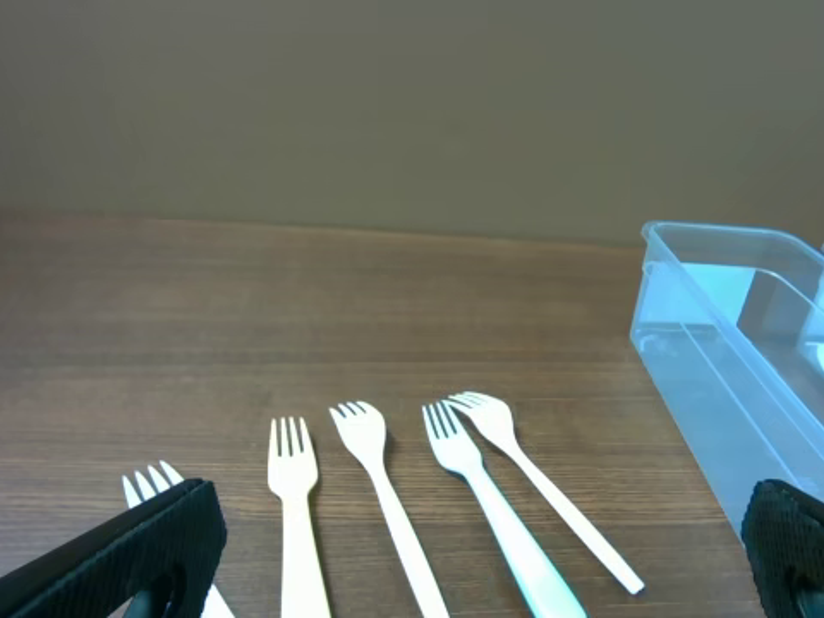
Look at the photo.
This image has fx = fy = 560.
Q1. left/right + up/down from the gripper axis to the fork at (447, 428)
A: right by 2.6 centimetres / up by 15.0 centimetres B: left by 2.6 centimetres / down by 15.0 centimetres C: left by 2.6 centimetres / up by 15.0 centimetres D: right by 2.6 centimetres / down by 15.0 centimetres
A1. B

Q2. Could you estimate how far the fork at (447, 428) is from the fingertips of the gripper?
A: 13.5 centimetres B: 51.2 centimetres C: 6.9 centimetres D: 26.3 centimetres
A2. D

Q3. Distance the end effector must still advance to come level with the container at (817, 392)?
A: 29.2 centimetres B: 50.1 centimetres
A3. A

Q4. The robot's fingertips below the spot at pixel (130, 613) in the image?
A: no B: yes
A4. A

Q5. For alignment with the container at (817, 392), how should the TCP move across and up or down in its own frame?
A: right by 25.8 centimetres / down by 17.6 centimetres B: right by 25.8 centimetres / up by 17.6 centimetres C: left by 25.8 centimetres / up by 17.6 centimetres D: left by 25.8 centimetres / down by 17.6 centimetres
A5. A

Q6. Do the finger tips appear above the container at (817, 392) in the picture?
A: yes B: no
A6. B

